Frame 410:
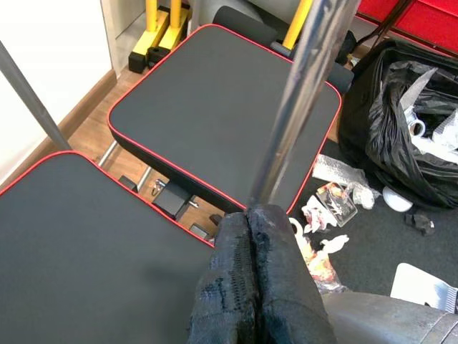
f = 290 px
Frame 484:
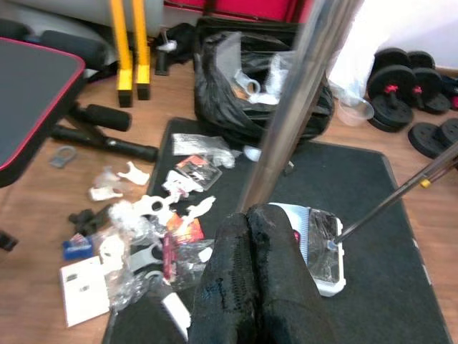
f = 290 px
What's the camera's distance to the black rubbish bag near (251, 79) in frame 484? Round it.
107 centimetres
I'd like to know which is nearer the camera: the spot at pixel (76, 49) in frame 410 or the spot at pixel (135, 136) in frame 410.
The spot at pixel (135, 136) in frame 410
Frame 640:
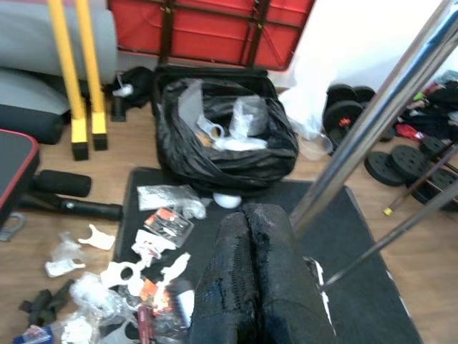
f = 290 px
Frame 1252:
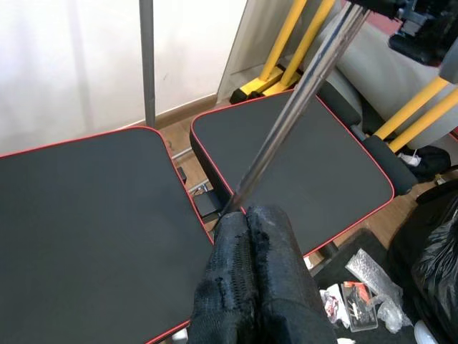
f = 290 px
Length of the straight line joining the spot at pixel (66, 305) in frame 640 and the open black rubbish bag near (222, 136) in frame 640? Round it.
69 centimetres
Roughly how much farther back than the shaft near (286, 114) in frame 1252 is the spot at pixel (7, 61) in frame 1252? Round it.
28 centimetres
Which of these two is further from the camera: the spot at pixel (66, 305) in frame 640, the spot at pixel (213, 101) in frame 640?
The spot at pixel (213, 101) in frame 640
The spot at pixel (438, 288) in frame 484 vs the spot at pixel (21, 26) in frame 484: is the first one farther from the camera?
Yes
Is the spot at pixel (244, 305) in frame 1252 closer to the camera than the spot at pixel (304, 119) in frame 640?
Yes
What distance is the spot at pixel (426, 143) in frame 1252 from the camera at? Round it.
104 centimetres
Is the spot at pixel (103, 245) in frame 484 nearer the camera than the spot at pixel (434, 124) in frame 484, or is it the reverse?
The spot at pixel (103, 245) in frame 484
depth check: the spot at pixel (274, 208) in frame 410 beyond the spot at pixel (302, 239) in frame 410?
No
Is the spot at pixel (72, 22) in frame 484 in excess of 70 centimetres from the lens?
Yes
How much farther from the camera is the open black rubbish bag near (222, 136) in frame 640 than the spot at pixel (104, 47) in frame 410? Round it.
19 centimetres
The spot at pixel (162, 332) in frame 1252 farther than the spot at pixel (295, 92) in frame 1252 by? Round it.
5 centimetres
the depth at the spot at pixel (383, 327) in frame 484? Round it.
77 centimetres
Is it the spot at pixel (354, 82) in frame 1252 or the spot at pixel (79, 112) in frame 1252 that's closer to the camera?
The spot at pixel (79, 112) in frame 1252
